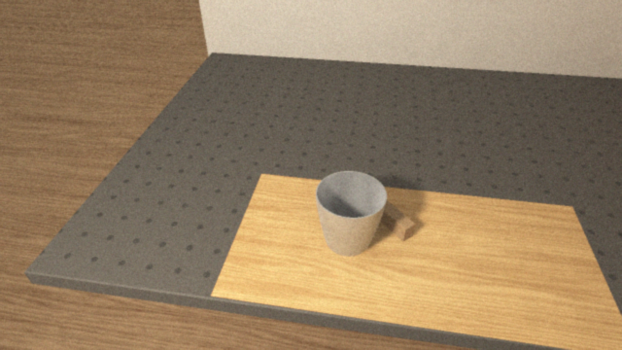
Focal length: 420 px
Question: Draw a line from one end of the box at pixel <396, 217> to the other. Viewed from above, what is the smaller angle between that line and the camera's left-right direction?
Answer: 56°.

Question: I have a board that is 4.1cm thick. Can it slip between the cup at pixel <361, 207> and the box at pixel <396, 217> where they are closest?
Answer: No.

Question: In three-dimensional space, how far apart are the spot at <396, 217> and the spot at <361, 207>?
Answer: 5.4cm.

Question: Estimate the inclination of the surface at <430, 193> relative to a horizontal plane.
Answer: 2°.

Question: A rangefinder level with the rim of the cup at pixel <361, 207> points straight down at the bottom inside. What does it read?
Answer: 8.9cm.

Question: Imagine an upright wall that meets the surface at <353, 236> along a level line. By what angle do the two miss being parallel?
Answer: 9°.

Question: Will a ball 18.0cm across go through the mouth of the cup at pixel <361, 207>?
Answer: No.

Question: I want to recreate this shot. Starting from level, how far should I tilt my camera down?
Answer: 39°.

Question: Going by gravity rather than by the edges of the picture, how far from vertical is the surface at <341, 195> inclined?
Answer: 9°.

